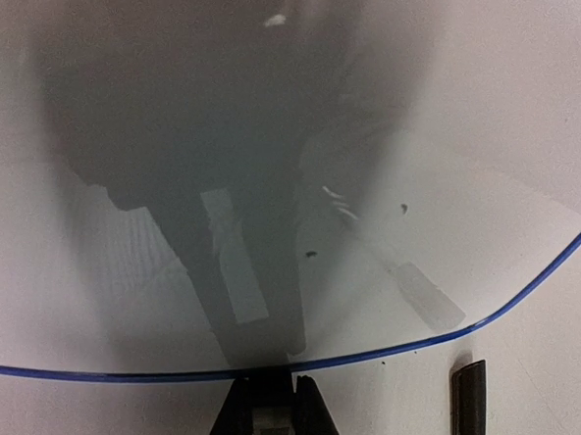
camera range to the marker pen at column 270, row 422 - 8.8cm.
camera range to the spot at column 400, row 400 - 11.4cm.
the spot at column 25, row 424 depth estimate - 7.7cm.
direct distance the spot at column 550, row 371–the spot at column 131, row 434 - 20.4cm.
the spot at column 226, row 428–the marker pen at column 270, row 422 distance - 2.9cm.
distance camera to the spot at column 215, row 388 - 10.1cm.
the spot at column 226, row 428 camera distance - 6.5cm.
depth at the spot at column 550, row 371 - 13.6cm.
